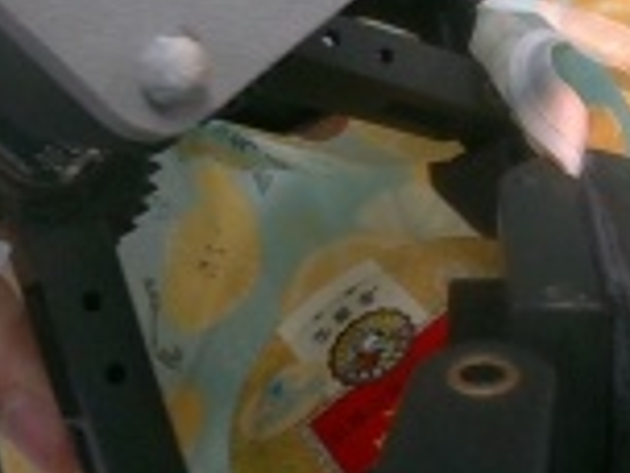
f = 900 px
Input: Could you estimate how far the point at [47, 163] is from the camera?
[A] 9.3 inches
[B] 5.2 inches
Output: [B]
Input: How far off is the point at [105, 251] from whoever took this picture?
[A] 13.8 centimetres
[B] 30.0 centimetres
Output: [A]
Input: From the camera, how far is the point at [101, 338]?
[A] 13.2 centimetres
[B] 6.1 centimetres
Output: [A]
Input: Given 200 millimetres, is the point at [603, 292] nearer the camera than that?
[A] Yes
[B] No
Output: [A]
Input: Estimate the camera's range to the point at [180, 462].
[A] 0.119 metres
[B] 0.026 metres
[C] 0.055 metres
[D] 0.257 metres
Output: [A]
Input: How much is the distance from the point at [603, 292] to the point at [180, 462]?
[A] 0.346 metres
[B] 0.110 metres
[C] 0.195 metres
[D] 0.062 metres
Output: [D]
